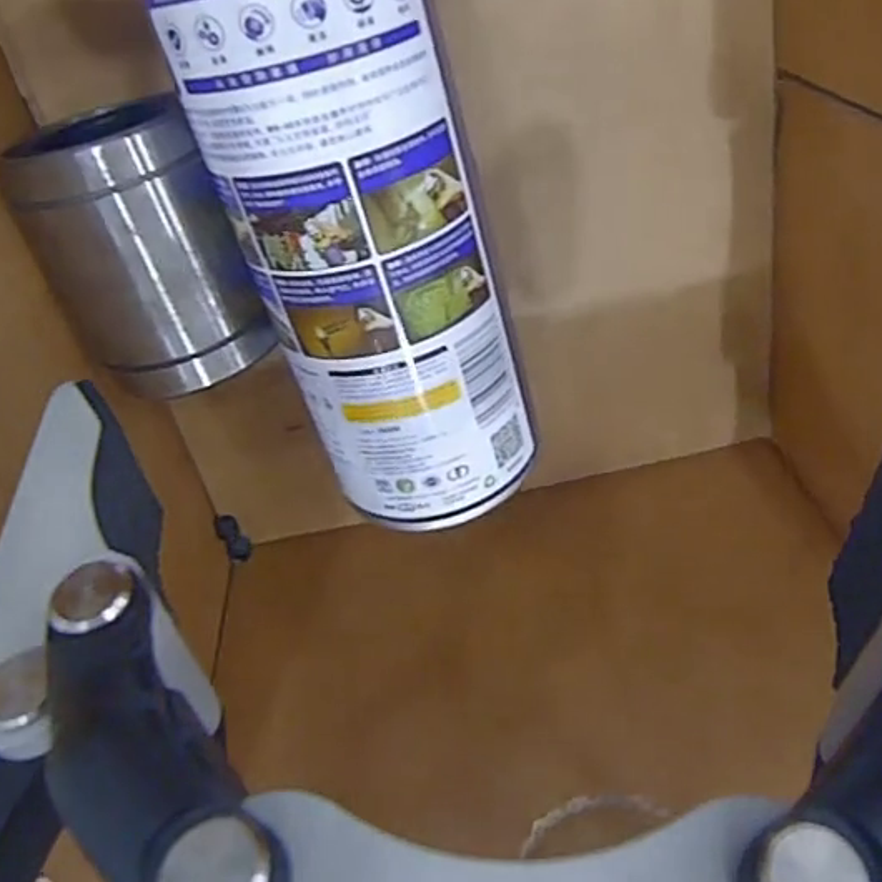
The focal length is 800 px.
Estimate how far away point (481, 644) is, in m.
0.258
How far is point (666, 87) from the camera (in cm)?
24.6
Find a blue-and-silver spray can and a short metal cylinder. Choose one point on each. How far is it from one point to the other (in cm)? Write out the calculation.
Blue-and-silver spray can: at (331, 185), depth ~ 17.6 cm
Short metal cylinder: at (128, 247), depth ~ 19.3 cm
Gap in the image plane ~ 5.6 cm
Depth gap = 19.3 - 17.6 = 1.7 cm
Total distance = sqrt(gap in the image plane**2 + depth gap**2) = sqrt(5.6**2 + 1.7**2) = 5.9 cm
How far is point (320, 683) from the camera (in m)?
0.252
